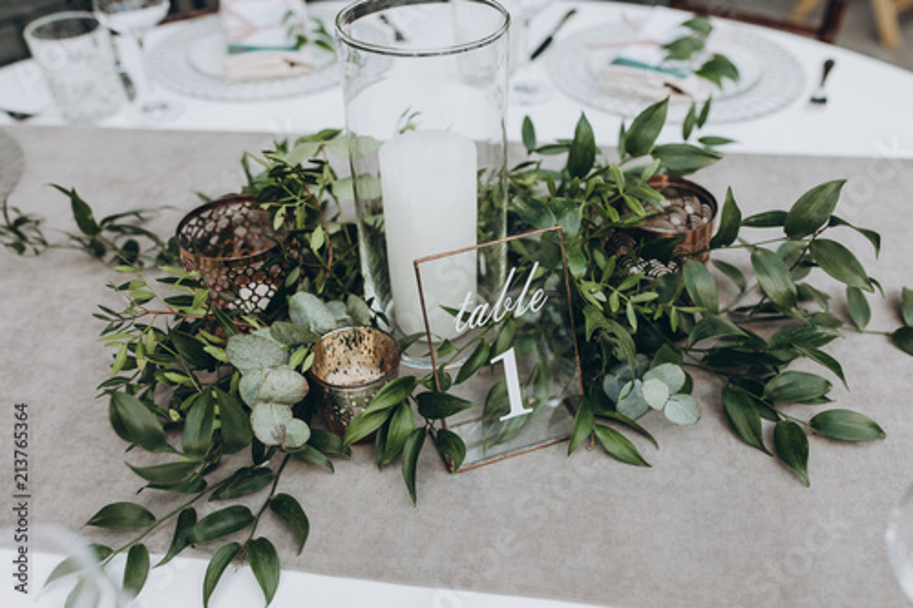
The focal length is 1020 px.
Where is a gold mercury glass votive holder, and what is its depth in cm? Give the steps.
Pixel: (236, 252)
Endpoints: (192, 210), (276, 293)
Span in pixels = √((276 - 192)² + (293 - 210)²) = 118 px
Real span ≈ 9.0 cm
Distance from the camera = focal length × real span / span in pixels = 1020 × 9.0 / 118 = 77.8 cm
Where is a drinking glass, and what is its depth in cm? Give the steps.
Pixel: (77, 66)
Endpoints: (50, 15), (103, 117)
Span in pixels = √((103 - 50)² + (117 - 15)²) = 115 px
Real span ≈ 12.1 cm
Distance from the camera = focal length × real span / span in pixels = 1020 × 12.1 / 115 = 107.3 cm
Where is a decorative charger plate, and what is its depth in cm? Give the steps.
Pixel: (729, 101)
Endpoints: (548, 66), (804, 83)
Span in pixels = √((804 - 548)² + (83 - 66)²) = 257 px
Real span ≈ 28.6 cm
Distance from the camera = focal length × real span / span in pixels = 1020 × 28.6 / 257 = 113.5 cm
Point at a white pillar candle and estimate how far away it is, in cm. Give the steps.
Pixel: (430, 223)
Endpoints: (430, 130), (433, 335)
Span in pixels = √((433 - 430)² + (335 - 130)²) = 205 px
Real span ≈ 14.4 cm
Distance from the camera = focal length × real span / span in pixels = 1020 × 14.4 / 205 = 71.6 cm
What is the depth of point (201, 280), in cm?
75.1
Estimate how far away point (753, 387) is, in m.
0.733
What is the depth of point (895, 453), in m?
0.700
